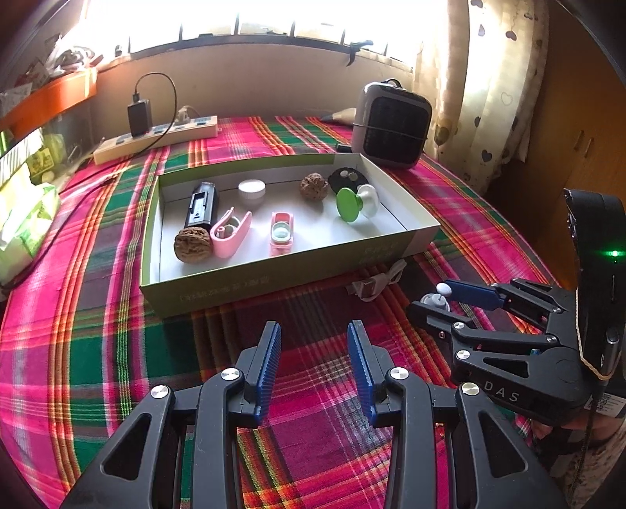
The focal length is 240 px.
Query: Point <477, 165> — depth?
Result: 72.0 cm
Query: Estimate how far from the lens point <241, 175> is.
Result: 23.4 cm
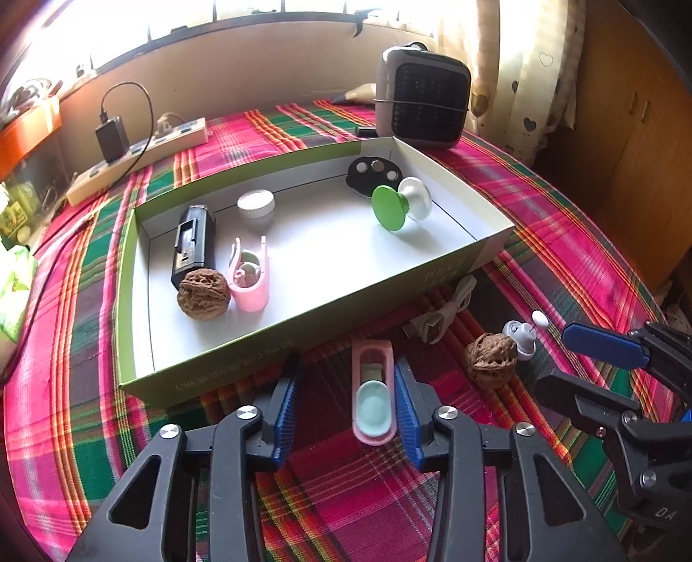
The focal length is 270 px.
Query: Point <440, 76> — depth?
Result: 21.1 cm
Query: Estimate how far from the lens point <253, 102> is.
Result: 42.6 cm
